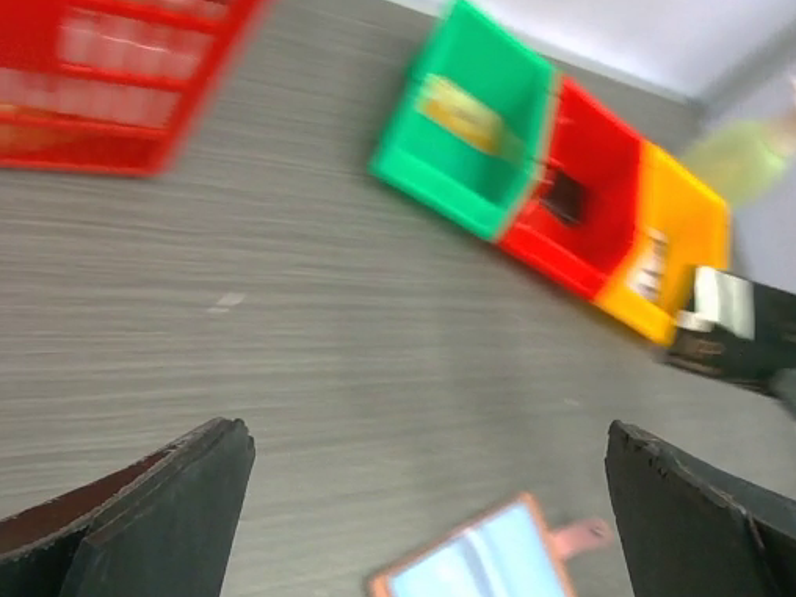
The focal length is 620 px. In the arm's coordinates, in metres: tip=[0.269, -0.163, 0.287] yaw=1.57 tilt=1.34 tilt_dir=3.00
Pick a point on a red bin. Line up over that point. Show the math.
Red bin: pixel (68, 74)
Where the gripper would land: (190, 550)
Gap right in the picture ≈ -0.114 m
Gap up in the picture ≈ 0.206 m
Picture right, in the arm's axes = (cos(yaw), sin(yaw)) = (cos(1.57), sin(1.57)) = (0.001, 1.000)
Picture up, in the arm's axes = (-sin(yaw), cos(yaw)) = (-1.000, 0.001)
Move = gap right * picture right + gap up * picture up = -0.114 * (0.001, 1.000) + 0.206 * (-1.000, 0.001) = (-0.206, -0.114) m
New position = tip + move = (0.269, -0.163) + (-0.206, -0.114) = (0.063, -0.277) m
Length of the move = sqrt((-0.206)^2 + (-0.114)^2) = 0.235 m
Already lined up (within 0.02 m)? 0.235 >= 0.02, so no
